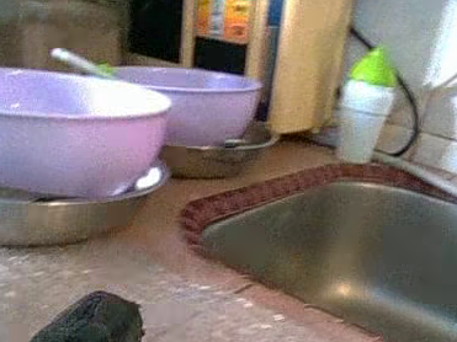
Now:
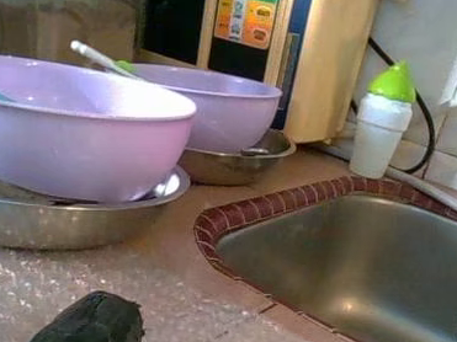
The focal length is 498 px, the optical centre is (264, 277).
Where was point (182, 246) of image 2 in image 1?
[166, 236]
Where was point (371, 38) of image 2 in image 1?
[351, 26]
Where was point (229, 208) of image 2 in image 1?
[215, 199]
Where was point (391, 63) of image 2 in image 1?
[371, 49]
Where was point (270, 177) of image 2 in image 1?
[254, 167]
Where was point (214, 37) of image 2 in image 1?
[196, 35]
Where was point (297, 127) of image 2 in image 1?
[280, 118]
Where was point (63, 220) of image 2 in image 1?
[48, 216]
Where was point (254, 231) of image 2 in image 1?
[240, 220]
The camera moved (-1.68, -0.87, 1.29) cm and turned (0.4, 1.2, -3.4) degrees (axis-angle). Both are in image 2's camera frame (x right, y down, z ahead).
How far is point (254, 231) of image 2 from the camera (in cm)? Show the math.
Match in image 1: (240, 220)
Lens distortion: small
Without the rotation = (240, 220) rotated by (-0.4, -1.2, 3.4) degrees = (233, 222)
Shift in x = 233 - 254 = -21 px
Pixels from centre = 233 - 264 = -31 px
Depth = (focal length * move right - pixels from centre * move ahead) / shift = (498 * (-1.68) - (-31) * 1.29) / (-21) = (-836.64 - (-39.99)) / (-21) = -796.65 / (-21) = 37.9 cm
